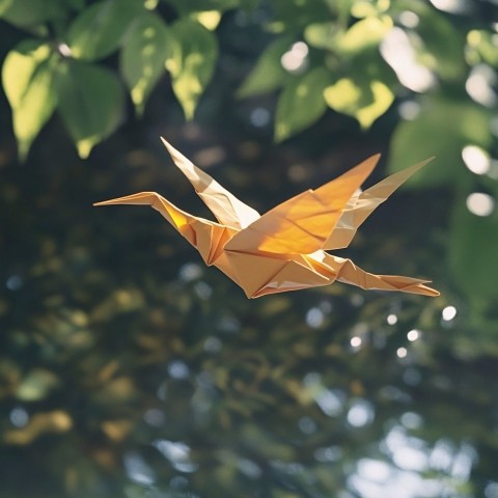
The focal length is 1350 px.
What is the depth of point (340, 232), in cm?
67.5
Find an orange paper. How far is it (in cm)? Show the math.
Pixel: (284, 232)
Edge pixels: (94, 204), (437, 292)
Apparent size = sqrt((437 - 94)**2 + (292 - 204)**2) = 354 px
Real size ~ 16.8 cm
Distance from the camera = focal length * real size / apparent size = 1350 * 16.8 / 354 = 64.1 cm
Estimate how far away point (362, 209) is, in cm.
67.4
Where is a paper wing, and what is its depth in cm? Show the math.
Pixel: (303, 217)
Edge pixels: (228, 250), (379, 157)
Apparent size = sqrt((379 - 228)**2 + (250 - 157)**2) = 177 px
Real size ~ 8.3 cm
Distance from the camera = focal length * real size / apparent size = 1350 * 8.3 / 177 = 63.3 cm
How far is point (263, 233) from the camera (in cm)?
63.4
